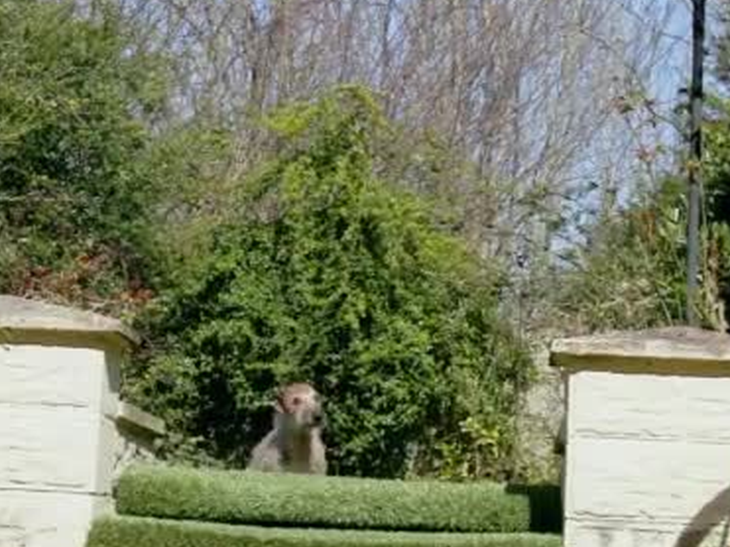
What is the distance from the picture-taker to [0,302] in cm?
442

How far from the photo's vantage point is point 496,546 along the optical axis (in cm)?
415

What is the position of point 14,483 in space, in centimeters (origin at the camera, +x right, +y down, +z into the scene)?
(-96, 58, 431)

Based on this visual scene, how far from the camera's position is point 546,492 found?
15.2 feet

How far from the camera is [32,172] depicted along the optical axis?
827 cm

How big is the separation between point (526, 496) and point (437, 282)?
3149mm

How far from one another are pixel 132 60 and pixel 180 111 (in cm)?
170

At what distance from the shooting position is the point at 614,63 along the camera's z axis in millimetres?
13022

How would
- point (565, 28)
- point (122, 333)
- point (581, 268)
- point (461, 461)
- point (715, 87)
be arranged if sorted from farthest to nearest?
point (565, 28) > point (715, 87) > point (581, 268) > point (461, 461) > point (122, 333)

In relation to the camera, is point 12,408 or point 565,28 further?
point 565,28

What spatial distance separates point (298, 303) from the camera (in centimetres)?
724

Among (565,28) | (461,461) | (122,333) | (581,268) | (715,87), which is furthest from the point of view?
(565,28)

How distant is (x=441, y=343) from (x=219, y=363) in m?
1.04

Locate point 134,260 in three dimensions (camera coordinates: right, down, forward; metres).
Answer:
(-1.23, -0.07, 8.44)

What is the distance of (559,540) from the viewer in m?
4.22

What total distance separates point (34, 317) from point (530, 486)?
1.53 m

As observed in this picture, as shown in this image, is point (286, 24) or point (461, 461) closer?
point (461, 461)

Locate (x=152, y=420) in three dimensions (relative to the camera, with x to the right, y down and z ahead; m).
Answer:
(-0.70, 0.49, 5.22)

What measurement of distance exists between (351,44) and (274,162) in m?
4.30

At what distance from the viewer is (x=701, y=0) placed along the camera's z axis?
24.4 ft

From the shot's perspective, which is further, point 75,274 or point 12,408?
point 75,274

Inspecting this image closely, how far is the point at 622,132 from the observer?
492 inches

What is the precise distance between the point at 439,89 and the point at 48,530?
825 centimetres
